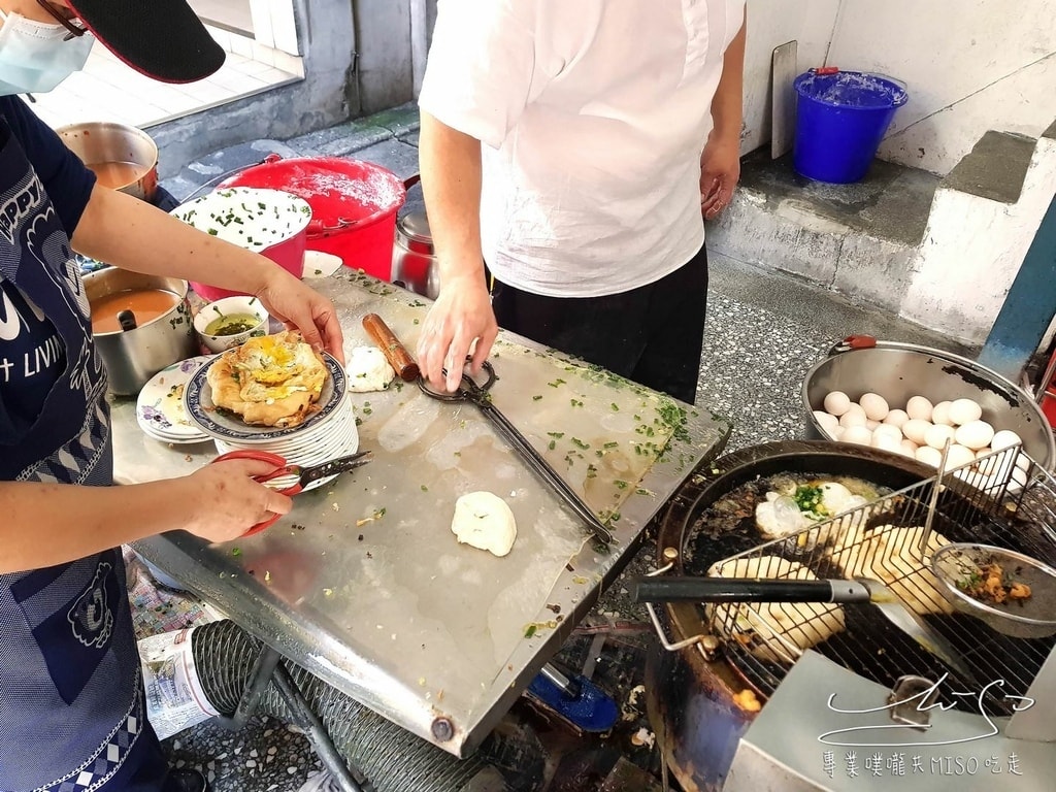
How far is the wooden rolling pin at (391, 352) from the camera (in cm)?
170.9
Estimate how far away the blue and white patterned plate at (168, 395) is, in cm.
154.6
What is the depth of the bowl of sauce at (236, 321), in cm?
176.6
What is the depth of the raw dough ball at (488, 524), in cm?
134.5
